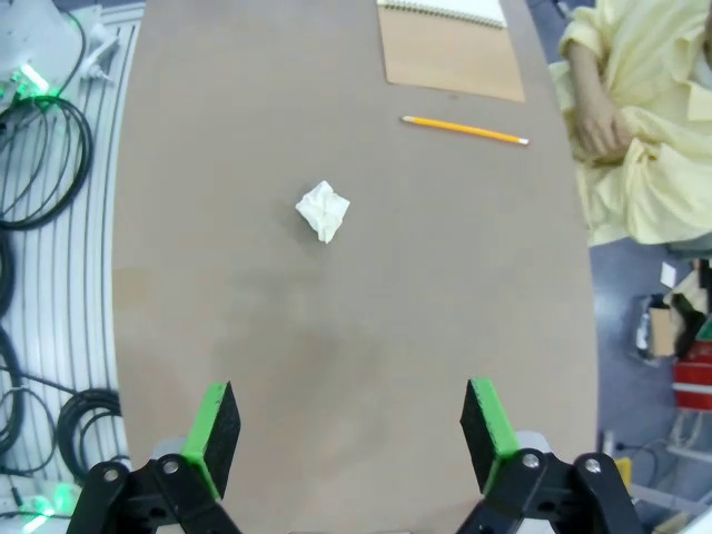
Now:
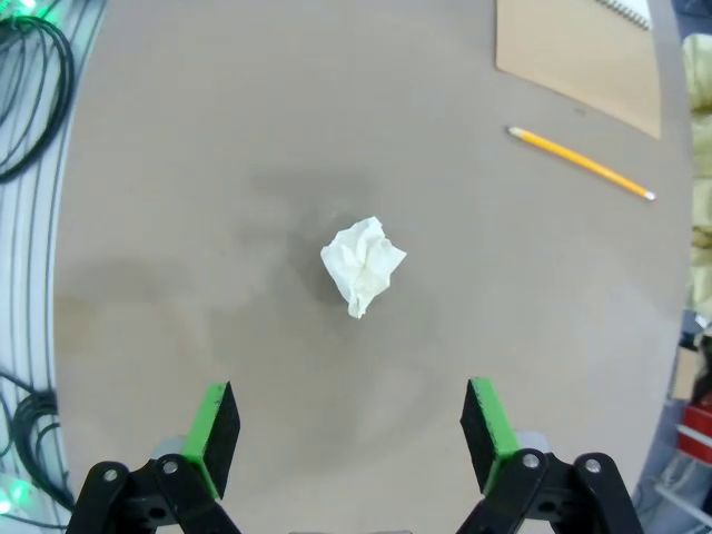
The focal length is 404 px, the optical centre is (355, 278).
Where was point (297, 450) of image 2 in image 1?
[301, 351]
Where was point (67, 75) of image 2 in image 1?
[86, 137]
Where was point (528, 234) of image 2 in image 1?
[431, 180]
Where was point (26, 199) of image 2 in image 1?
[61, 236]
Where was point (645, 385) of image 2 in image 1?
[567, 280]
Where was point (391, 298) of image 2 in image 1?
[346, 235]
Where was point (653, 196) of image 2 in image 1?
[527, 141]
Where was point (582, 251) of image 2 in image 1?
[476, 186]
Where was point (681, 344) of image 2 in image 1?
[650, 305]
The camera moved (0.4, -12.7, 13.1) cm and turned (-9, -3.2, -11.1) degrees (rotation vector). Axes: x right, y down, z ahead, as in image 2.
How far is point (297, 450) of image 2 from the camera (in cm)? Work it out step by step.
Same point in image 1: (301, 351)
Lens distortion: too large to triangulate
Depth by eye ≈ 28.1 cm
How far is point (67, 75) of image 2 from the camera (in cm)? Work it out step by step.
Same point in image 1: (86, 137)
Lens distortion: too large to triangulate
Depth by eye ≈ 33.2 cm
